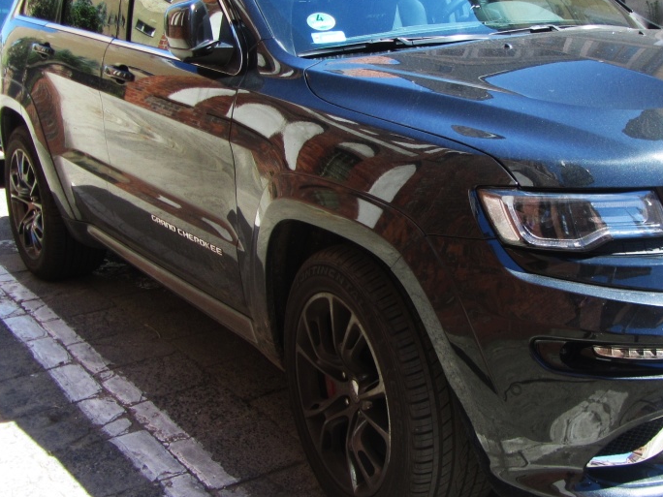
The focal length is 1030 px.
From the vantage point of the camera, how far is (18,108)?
554cm

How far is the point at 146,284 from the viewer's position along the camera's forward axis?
18.6ft

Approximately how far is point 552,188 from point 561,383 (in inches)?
17.5

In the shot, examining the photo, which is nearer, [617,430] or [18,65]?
[617,430]

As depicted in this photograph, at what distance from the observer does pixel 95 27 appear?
4.58 m

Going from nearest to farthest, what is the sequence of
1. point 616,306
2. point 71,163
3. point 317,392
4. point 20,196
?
point 616,306 → point 317,392 → point 71,163 → point 20,196

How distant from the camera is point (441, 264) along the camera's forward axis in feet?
8.03

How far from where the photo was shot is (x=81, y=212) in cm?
499

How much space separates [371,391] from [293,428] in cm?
105

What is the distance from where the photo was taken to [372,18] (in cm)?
347

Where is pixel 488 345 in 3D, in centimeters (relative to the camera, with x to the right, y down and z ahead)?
(36, 22, 238)

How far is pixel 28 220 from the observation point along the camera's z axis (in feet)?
19.1

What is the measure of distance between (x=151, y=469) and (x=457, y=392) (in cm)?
145

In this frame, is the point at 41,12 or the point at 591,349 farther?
the point at 41,12

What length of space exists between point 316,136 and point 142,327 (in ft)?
7.58

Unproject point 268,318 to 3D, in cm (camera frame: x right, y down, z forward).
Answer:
(-19, 22, 329)

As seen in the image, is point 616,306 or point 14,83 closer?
point 616,306

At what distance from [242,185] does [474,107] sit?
930 mm

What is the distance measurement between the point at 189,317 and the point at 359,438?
2.29 metres

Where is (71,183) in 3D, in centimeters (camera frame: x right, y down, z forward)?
(-122, -31, 498)

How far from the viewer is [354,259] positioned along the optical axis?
9.15 feet

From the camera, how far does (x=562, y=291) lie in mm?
2292

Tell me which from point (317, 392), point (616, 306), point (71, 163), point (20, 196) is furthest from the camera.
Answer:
point (20, 196)
